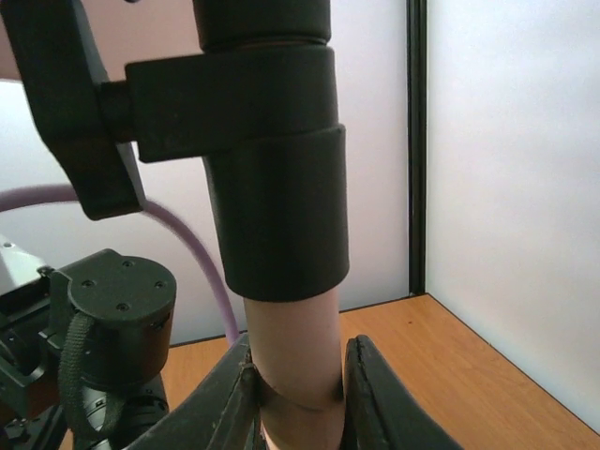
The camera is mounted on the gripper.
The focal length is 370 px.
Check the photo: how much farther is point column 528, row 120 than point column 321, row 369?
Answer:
17.0 inches
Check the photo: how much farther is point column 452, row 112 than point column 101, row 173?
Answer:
24.0 inches
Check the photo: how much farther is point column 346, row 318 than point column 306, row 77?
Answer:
28.2 inches
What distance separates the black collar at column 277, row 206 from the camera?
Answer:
2.3 inches
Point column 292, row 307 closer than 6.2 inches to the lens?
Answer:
yep
